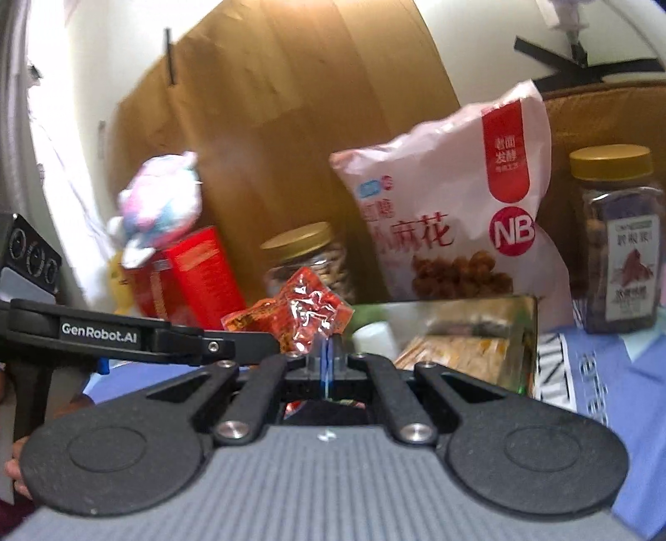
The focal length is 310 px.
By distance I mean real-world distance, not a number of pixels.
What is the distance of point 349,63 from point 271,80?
109mm

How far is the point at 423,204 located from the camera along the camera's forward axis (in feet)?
0.889

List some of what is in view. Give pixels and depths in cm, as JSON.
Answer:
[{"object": "wooden panel", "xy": [291, 124], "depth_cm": 36.7}]

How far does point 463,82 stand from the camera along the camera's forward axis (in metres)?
0.266

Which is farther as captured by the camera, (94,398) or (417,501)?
(94,398)

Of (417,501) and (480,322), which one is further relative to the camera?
(480,322)

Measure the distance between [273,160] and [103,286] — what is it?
0.662 meters

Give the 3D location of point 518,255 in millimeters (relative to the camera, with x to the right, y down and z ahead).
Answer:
(166, -10, 229)

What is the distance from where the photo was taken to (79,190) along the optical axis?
0.654 meters

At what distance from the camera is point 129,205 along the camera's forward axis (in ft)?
1.250

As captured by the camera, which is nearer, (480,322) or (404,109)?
(480,322)

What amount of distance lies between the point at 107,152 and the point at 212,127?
391mm

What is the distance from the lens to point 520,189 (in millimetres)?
222

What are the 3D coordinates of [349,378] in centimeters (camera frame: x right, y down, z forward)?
(0.8, 3.5, 9.2)

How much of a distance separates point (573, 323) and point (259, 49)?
49.2cm

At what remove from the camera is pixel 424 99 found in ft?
0.951

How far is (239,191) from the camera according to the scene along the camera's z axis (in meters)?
0.454

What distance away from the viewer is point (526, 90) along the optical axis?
0.202 metres
